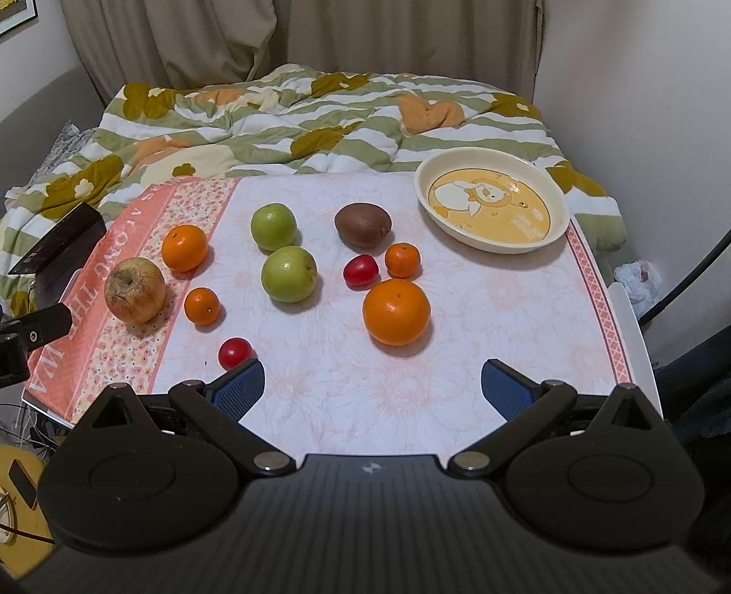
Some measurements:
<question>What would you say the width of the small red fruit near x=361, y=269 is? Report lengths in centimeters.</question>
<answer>3.6 cm</answer>
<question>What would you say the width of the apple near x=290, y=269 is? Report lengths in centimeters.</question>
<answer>5.3 cm</answer>
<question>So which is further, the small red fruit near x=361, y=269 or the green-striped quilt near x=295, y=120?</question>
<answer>The green-striped quilt</answer>
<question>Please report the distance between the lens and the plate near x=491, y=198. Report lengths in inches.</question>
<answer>16.5 in</answer>
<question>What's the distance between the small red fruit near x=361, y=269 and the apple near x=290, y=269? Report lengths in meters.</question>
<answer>0.070 m</answer>
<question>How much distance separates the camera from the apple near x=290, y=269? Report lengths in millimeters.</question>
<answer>303 mm</answer>
